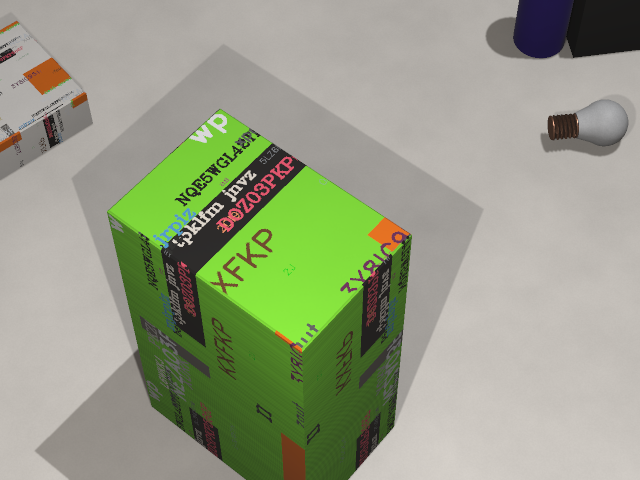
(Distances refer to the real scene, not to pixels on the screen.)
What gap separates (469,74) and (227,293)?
321 millimetres

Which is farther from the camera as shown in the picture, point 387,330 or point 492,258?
point 492,258

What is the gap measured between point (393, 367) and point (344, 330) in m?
0.088

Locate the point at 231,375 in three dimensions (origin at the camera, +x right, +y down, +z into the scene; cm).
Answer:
(-3.6, 5.5, 56.6)

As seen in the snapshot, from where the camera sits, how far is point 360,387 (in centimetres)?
58.3

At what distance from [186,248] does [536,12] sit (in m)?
0.321

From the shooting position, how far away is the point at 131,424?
0.667 meters

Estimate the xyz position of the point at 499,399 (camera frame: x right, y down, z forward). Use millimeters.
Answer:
(87, 77, 674)

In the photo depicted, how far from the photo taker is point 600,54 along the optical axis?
0.794m

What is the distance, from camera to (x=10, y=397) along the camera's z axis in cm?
67.5

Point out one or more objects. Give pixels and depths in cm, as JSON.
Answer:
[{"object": "box", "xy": [263, 305], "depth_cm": 50.9}]

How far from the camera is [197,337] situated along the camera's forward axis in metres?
0.562

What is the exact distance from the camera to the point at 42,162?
0.754 metres

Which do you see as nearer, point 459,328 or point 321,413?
point 321,413

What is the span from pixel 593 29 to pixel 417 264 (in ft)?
0.575

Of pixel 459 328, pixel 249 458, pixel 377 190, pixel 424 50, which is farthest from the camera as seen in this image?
pixel 424 50

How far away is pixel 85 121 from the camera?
76.2 cm

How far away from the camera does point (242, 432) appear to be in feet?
1.989
